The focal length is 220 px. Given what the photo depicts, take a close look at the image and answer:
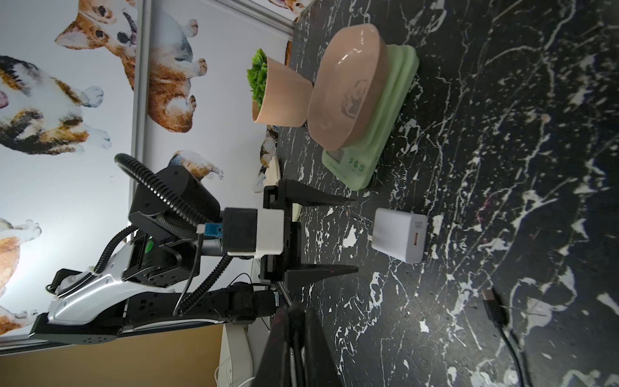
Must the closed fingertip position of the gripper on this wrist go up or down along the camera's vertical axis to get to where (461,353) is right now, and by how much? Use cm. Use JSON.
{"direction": "down", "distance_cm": 8.5}

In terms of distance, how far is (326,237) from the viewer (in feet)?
1.381

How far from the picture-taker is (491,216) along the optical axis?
0.619 ft

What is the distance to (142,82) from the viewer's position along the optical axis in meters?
0.622

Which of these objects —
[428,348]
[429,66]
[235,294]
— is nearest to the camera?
[428,348]

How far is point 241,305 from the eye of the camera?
528 mm

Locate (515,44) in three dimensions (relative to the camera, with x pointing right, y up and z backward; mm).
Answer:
(184, 121, -185)

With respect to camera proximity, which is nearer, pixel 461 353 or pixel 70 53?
pixel 461 353

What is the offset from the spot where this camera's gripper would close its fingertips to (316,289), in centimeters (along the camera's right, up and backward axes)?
(3.2, -12.5, -34.4)

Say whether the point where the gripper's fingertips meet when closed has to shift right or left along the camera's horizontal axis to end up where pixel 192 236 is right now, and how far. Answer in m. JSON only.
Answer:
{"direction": "left", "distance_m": 0.111}

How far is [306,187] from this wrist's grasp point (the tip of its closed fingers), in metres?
0.147

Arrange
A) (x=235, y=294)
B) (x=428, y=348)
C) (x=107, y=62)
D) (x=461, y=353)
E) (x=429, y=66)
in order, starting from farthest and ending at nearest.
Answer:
(x=107, y=62) > (x=235, y=294) > (x=429, y=66) > (x=428, y=348) > (x=461, y=353)

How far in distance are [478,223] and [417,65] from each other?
18.5cm

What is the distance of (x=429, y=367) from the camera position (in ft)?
0.738

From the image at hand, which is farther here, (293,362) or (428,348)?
(428,348)

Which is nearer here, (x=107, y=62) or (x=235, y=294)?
(x=235, y=294)

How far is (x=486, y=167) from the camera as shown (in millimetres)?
195

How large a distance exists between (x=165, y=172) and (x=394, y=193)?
0.887ft

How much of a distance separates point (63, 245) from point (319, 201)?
841mm

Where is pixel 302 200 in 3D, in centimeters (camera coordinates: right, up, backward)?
(0.2, -0.4, -23.7)

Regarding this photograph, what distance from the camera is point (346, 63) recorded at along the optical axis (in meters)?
0.330

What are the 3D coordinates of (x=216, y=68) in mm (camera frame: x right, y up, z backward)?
(-272, 385, -699)

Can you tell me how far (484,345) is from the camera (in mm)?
185

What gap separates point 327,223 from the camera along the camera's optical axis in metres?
0.422

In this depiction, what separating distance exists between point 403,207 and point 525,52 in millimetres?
165

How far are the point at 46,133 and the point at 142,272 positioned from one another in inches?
24.94

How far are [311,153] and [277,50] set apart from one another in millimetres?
474
